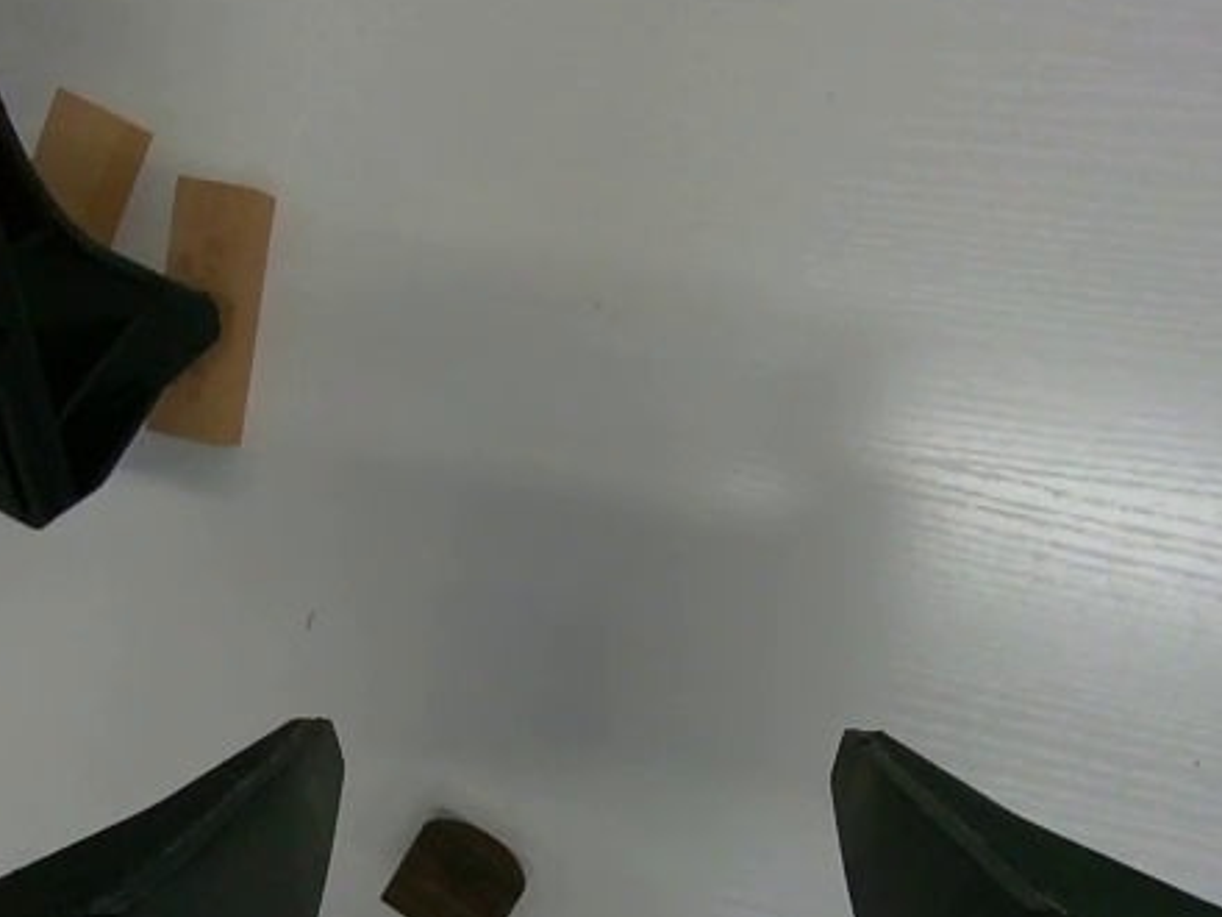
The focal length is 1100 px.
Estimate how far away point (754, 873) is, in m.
0.320
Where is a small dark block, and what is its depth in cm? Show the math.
Pixel: (456, 885)
Opposite edges: (408, 850), (508, 916)
Span in pixels = √((508 − 408)² + (916 − 850)²) = 120 px
True span ≈ 3.5 cm
Distance from the camera = focal length × true span / span in pixels = 1100 × 3.5 / 120 = 32.1 cm
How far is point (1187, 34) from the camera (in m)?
0.272
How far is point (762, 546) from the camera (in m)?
0.308
